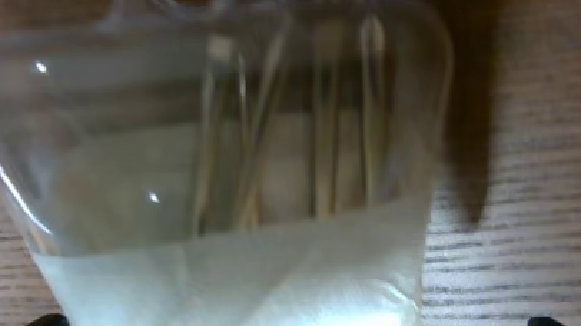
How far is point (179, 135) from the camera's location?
3.69 inches

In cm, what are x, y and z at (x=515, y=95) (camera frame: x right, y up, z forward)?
(4.6, 1.4, 9.3)

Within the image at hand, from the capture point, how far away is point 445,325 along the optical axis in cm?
12.4

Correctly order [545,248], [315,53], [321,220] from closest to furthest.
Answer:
1. [321,220]
2. [315,53]
3. [545,248]

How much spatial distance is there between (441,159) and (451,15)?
0.03 m

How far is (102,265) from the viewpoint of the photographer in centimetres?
7.0

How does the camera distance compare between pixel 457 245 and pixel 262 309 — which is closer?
pixel 262 309

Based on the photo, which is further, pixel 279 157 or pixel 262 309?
pixel 279 157

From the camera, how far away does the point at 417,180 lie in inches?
3.99

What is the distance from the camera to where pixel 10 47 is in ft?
0.30

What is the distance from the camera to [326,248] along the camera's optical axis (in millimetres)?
70

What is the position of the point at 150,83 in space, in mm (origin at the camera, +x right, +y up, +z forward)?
(-28, 16, 92)

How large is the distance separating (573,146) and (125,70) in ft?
0.31

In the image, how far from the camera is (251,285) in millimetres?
72

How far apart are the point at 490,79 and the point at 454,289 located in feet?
0.18

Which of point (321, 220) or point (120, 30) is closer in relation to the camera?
point (321, 220)

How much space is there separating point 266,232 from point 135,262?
21mm

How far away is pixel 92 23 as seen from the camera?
0.295ft

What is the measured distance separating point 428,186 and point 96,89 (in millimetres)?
73

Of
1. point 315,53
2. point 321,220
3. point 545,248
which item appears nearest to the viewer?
point 321,220

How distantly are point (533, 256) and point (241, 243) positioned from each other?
0.263ft

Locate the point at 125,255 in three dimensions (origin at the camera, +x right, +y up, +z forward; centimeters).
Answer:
(-2.5, -1.4, 7.0)

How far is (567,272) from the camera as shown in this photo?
114 millimetres
